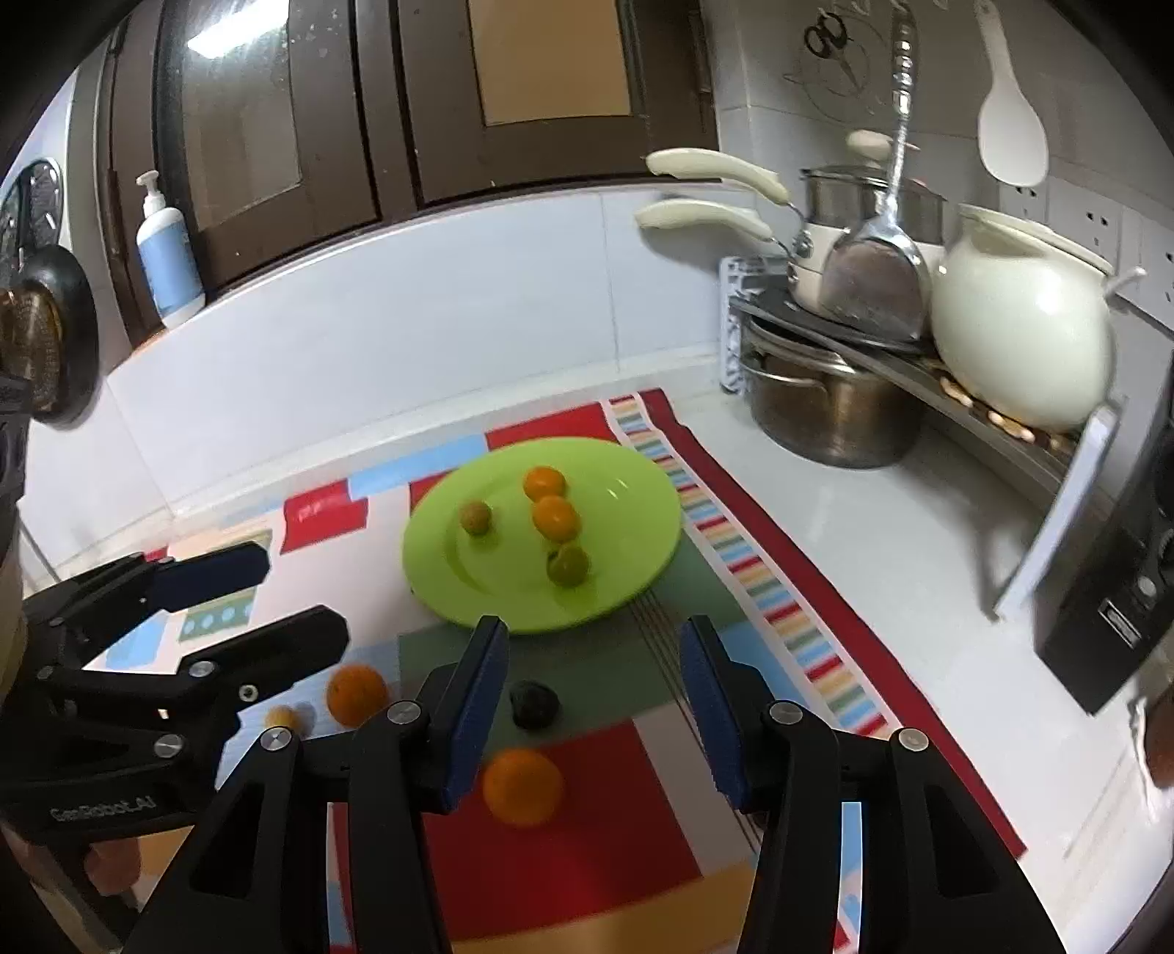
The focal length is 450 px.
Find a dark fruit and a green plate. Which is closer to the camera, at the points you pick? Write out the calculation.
Dark fruit: at (536, 707), depth ≈ 21.9 cm
Green plate: at (625, 501), depth ≈ 35.8 cm
Depths: 21.9 < 35.8
Closer: dark fruit
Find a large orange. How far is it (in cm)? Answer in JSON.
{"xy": [356, 690], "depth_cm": 21.7}
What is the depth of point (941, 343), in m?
0.23
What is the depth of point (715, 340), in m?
0.49
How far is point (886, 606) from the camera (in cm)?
25.8
